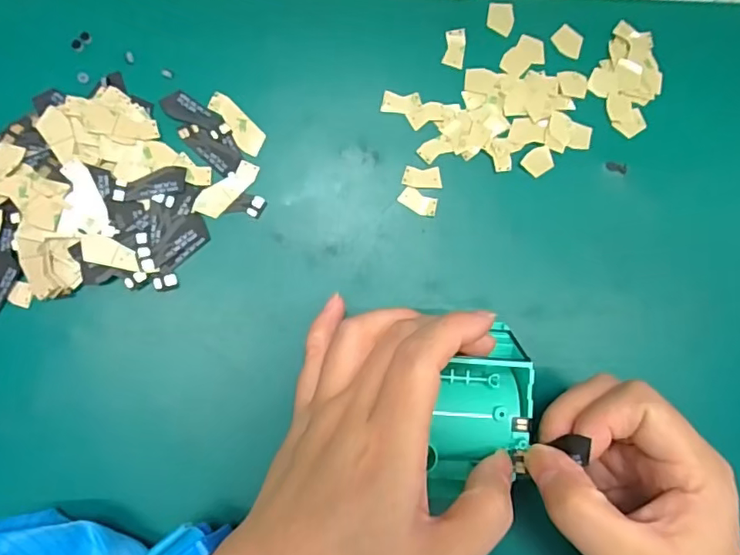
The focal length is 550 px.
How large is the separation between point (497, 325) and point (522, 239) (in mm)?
48

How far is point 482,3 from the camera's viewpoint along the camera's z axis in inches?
11.79

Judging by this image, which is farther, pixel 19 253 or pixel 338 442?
pixel 19 253

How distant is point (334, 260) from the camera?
281 mm

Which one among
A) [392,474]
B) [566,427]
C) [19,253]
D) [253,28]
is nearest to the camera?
[392,474]

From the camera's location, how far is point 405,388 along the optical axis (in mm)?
209

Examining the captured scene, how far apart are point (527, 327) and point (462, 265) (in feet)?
0.155

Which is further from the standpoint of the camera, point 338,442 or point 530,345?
point 530,345

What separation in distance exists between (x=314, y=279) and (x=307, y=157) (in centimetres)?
6.4

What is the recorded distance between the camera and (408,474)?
0.668ft

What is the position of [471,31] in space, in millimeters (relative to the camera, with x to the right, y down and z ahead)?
(55, -134, 298)

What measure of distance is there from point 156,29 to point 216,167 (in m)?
0.081

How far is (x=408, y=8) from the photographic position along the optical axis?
0.299 meters

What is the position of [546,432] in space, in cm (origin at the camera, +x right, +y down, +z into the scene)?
(7.9, 6.9, 24.4)

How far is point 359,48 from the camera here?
0.971 ft

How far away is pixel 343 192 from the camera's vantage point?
28.6 cm

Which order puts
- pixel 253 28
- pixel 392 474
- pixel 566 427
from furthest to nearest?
pixel 253 28
pixel 566 427
pixel 392 474

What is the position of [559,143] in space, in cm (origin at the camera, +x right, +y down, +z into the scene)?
(10.2, -7.2, 29.4)

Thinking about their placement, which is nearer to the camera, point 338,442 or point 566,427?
point 338,442

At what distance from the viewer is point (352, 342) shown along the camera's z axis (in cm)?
23.5

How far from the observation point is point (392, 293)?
280 millimetres

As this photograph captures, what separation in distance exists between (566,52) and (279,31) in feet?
0.517

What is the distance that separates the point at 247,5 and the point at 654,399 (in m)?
0.278
